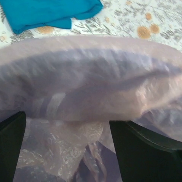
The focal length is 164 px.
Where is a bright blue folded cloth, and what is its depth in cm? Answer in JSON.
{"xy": [50, 11], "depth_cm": 36.4}
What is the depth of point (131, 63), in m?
0.087
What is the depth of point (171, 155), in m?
0.060
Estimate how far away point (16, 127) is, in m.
0.121
